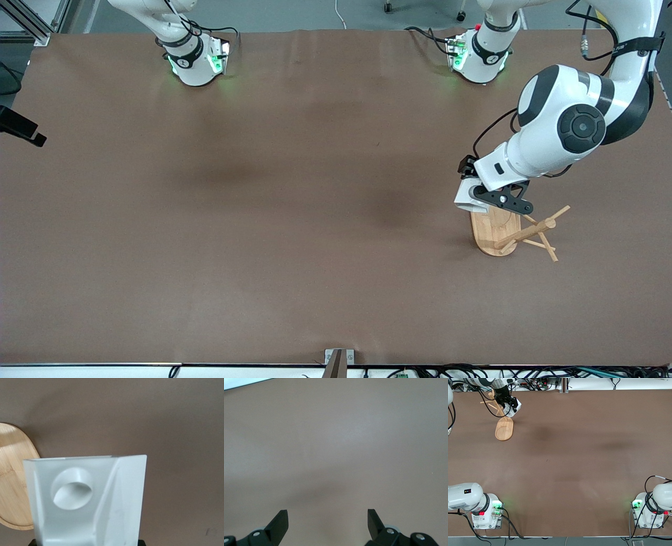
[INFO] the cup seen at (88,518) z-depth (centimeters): 10.9
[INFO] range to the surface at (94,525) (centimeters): 10.8
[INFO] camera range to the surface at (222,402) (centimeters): 41.0
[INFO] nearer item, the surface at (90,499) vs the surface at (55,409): surface at (90,499)
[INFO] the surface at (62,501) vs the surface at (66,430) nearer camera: surface at (62,501)
